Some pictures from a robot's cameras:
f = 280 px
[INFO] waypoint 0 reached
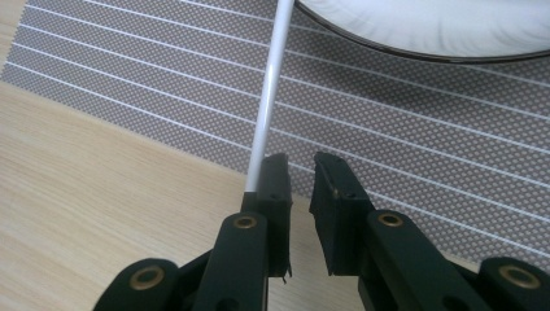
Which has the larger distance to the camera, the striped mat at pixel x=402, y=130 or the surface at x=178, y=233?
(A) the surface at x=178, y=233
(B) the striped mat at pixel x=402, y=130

(A)

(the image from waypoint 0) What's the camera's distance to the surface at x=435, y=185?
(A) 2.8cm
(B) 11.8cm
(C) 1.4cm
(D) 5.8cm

(B)

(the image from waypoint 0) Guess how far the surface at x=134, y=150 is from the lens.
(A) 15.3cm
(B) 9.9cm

(A)

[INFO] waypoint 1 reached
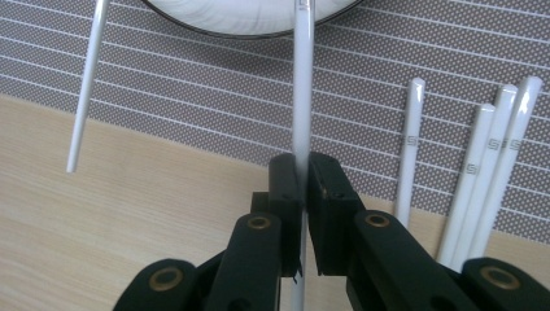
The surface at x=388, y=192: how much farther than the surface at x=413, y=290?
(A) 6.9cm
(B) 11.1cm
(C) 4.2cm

(B)

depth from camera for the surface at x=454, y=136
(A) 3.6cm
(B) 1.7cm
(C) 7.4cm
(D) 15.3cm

(D)

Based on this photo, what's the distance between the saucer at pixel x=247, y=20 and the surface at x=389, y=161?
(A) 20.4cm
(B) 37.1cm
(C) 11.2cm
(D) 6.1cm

(C)

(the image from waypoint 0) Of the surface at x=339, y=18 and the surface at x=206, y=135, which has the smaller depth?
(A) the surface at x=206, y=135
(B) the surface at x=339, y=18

(B)

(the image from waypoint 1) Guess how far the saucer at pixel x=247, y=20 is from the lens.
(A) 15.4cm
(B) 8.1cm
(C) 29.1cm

(A)

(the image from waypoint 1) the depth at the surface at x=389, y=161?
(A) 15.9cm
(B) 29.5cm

(A)

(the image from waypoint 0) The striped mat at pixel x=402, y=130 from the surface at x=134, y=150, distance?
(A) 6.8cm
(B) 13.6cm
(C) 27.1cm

(B)

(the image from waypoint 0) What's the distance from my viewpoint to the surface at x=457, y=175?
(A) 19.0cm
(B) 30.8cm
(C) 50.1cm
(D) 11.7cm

(D)

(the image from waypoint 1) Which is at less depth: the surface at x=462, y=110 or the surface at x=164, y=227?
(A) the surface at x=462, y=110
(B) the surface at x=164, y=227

(A)

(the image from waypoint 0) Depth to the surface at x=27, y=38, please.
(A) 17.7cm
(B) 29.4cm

(A)

